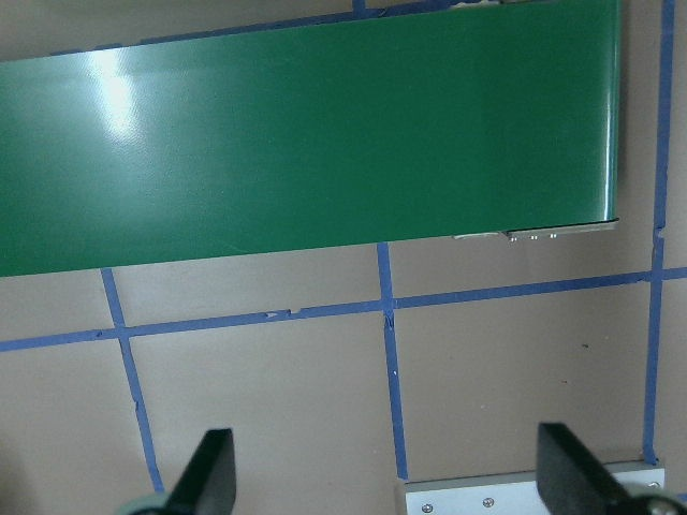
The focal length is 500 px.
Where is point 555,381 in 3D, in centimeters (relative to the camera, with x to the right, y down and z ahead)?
(19.6, 11.6, 46.7)

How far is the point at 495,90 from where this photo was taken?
335 millimetres

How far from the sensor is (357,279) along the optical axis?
1.455ft

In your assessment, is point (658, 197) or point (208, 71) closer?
point (208, 71)

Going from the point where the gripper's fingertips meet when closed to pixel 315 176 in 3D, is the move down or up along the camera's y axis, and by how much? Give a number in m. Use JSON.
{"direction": "up", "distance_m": 0.115}

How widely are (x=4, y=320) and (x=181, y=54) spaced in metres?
0.308

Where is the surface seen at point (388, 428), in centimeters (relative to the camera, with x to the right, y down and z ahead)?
(4.1, 16.6, 48.3)

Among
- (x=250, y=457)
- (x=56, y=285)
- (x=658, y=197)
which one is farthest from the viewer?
(x=250, y=457)

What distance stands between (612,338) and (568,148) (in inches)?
8.16

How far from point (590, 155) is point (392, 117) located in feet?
0.458

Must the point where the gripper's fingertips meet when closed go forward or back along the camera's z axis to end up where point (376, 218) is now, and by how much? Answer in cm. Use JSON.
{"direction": "forward", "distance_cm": 19.7}

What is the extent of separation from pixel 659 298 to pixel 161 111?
44.1 centimetres

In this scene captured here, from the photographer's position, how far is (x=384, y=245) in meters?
0.436

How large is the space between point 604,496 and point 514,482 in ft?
1.410

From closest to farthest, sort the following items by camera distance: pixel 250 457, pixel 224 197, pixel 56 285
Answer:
pixel 224 197 < pixel 56 285 < pixel 250 457

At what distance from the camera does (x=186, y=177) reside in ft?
1.156

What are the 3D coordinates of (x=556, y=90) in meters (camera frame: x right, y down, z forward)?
(0.141, -0.112, 0.334)

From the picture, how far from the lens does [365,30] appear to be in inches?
12.86

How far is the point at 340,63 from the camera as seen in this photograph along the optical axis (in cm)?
33.2

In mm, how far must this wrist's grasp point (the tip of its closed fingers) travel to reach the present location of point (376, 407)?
328

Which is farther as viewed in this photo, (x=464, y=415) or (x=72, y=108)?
(x=464, y=415)

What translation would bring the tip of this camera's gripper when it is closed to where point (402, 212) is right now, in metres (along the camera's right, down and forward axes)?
(0.028, -0.089, 0.196)

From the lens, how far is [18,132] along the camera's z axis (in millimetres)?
347

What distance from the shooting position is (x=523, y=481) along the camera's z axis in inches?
19.25

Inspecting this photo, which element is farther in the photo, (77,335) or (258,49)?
(77,335)

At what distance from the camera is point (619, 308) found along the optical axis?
0.447 meters

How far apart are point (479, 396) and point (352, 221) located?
22.9 centimetres
